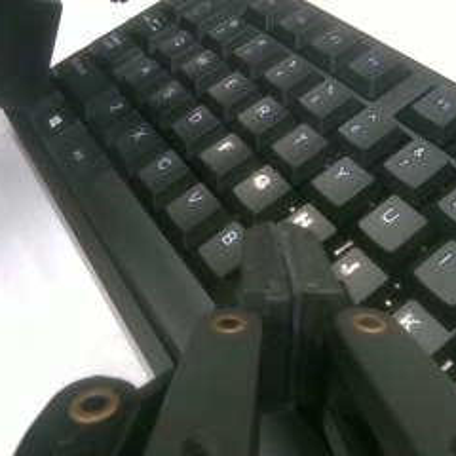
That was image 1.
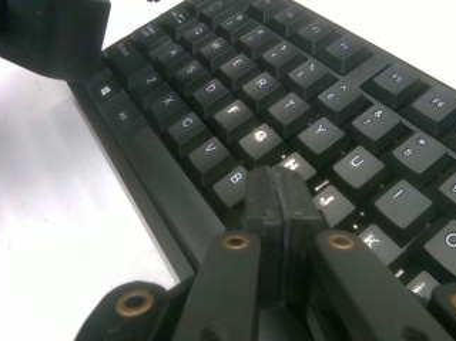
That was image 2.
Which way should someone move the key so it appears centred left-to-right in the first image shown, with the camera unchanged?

Left

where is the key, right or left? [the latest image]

Right

